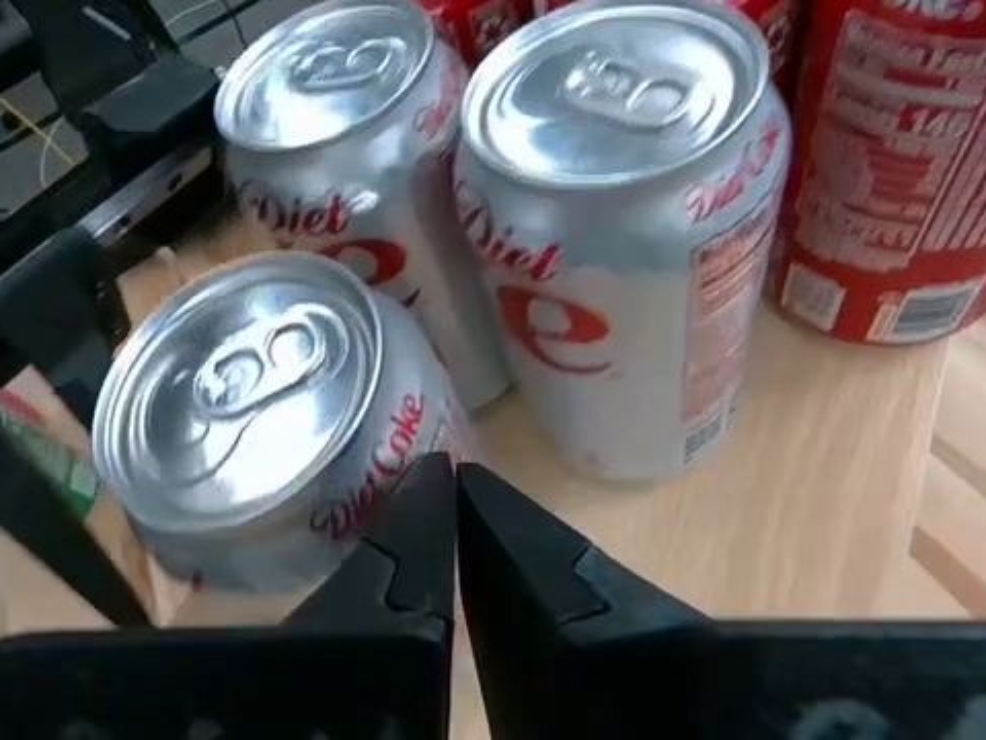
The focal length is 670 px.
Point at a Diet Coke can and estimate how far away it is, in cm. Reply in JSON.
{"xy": [278, 401], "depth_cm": 11.7}
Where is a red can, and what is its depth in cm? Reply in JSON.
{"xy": [913, 206], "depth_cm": 16.1}
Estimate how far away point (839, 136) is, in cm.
16.5
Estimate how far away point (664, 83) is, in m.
0.121
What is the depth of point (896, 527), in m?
0.178
